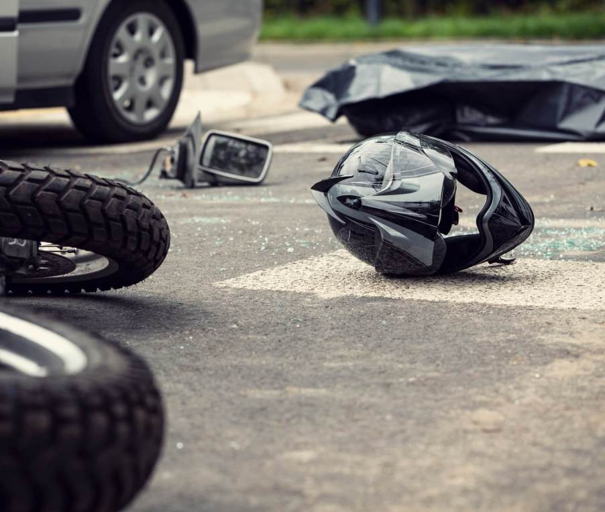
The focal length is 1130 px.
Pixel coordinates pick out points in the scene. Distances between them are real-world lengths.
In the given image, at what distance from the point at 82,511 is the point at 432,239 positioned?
6.64 ft

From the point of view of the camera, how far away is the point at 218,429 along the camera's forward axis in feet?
7.50

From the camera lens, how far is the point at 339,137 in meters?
7.94

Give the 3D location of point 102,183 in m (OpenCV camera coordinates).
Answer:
(-0.53, -0.19, 2.99)

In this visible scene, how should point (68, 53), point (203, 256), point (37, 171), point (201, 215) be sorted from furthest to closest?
point (68, 53)
point (201, 215)
point (203, 256)
point (37, 171)

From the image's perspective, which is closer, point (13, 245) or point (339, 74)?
point (13, 245)

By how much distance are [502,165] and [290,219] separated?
6.36 ft

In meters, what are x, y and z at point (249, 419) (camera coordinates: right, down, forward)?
(-0.11, 0.34, 2.34)

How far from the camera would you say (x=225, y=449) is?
2.17m

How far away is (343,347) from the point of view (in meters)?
2.87

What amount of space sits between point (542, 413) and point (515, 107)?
5429 mm

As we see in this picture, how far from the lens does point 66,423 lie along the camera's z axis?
1.60m

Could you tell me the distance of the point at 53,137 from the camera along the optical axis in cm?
838

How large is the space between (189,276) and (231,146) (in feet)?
7.24

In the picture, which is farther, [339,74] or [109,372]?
[339,74]

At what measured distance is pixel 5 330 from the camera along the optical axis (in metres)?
1.97

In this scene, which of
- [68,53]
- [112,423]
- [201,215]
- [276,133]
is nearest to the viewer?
[112,423]

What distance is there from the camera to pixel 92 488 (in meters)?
1.63

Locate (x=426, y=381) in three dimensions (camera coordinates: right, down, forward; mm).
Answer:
(282, 285, 2578)

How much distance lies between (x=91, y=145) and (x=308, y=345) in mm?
5162

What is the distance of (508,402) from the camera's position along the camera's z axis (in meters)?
2.42

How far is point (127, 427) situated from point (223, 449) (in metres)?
0.52

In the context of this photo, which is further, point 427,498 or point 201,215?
point 201,215
